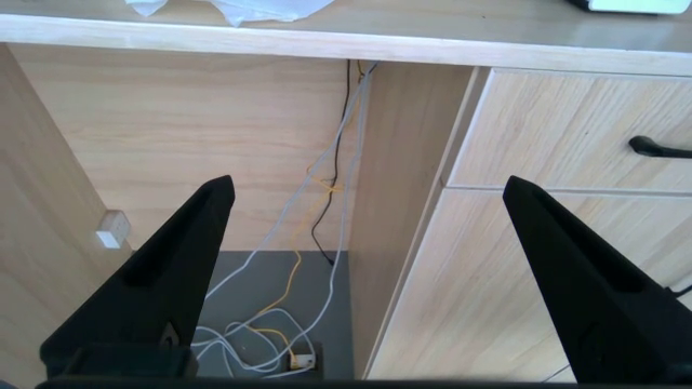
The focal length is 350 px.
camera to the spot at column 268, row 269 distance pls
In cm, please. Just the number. 119.4
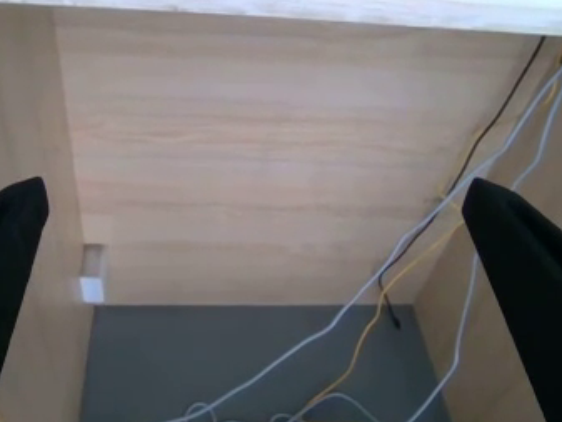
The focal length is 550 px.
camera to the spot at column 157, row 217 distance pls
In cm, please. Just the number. 100.3
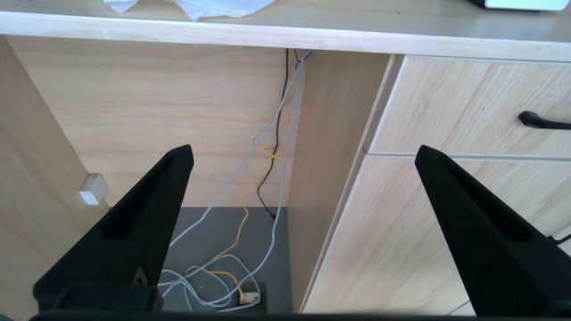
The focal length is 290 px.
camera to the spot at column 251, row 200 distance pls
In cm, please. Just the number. 123.3
